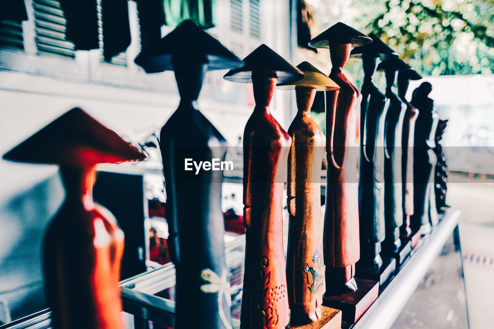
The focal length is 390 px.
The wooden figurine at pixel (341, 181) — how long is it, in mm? 287mm
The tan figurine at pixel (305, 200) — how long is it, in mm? 217mm
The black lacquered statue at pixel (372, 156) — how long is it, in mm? 256mm
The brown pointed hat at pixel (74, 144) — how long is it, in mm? 83mm
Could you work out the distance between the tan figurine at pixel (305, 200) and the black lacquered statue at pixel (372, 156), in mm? 141mm
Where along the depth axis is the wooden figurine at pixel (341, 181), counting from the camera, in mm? 373mm
